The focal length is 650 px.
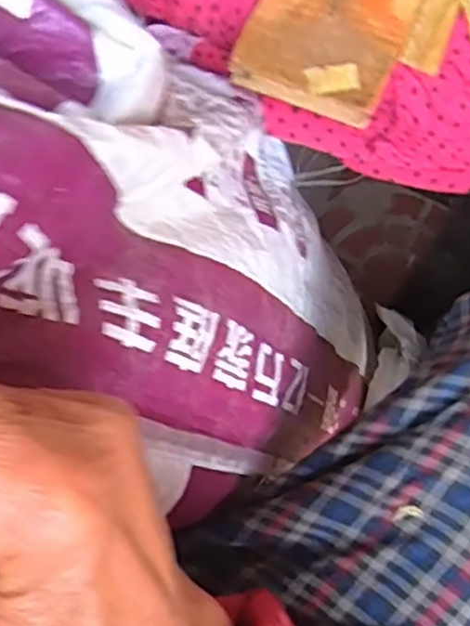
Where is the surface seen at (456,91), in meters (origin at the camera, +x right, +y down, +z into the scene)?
(0.120, -0.119, 0.358)

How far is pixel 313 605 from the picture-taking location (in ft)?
1.021

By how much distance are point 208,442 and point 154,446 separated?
4.7cm

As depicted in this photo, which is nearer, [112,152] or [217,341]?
[112,152]

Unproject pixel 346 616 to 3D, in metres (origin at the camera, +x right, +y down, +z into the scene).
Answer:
(0.054, 0.148, 0.306)

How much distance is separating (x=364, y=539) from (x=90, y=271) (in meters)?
0.187

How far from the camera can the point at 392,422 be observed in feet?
1.103

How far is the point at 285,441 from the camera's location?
411mm

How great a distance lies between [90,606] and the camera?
0.145m

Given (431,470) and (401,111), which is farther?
(401,111)

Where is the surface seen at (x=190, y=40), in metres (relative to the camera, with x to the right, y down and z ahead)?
(-0.027, -0.169, 0.416)

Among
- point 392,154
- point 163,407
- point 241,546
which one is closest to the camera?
point 163,407

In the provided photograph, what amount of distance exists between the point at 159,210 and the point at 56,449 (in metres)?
0.196

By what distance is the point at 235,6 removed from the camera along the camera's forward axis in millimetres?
369

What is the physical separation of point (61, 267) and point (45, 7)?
96 mm

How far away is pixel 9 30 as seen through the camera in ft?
0.842

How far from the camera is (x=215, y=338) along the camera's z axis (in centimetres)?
31.9

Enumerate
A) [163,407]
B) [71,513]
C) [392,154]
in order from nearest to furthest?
[71,513]
[163,407]
[392,154]

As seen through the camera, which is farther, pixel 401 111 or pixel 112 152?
pixel 401 111

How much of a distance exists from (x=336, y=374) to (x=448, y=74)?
230 millimetres

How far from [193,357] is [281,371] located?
0.327 feet

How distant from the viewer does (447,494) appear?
0.308 m

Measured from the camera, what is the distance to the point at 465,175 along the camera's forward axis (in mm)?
385
